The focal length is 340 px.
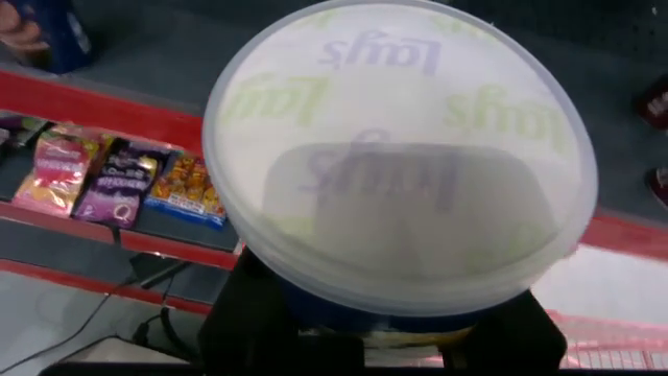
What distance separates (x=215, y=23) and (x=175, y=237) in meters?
0.45

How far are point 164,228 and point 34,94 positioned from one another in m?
0.42

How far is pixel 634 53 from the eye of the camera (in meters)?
0.50

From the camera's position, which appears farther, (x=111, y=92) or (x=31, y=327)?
(x=31, y=327)

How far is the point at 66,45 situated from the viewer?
30.1 cm

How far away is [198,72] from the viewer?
1.179ft

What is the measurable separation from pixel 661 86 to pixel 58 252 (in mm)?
1384

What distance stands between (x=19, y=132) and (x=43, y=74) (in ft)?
1.93

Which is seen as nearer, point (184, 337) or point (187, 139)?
point (187, 139)

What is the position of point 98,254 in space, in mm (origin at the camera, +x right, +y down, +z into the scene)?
(-692, 197, 1014)

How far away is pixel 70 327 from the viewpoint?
1050mm

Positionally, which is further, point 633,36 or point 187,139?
point 633,36

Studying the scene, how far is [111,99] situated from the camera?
317 millimetres

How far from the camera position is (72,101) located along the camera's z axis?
31.8 centimetres

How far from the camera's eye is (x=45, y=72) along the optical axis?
310mm

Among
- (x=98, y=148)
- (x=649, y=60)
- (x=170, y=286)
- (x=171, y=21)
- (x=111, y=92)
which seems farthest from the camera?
(x=170, y=286)

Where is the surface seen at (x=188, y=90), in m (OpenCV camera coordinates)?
(-0.144, -0.099, 0.345)

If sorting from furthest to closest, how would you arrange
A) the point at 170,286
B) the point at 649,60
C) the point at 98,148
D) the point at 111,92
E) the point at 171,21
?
the point at 170,286, the point at 98,148, the point at 649,60, the point at 171,21, the point at 111,92

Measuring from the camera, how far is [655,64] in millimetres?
504

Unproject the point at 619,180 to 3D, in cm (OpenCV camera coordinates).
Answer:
(32.8, -0.9, 38.5)

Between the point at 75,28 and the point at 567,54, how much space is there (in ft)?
1.94

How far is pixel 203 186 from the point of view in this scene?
2.348 feet

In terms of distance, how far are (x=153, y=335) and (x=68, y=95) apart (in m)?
0.99
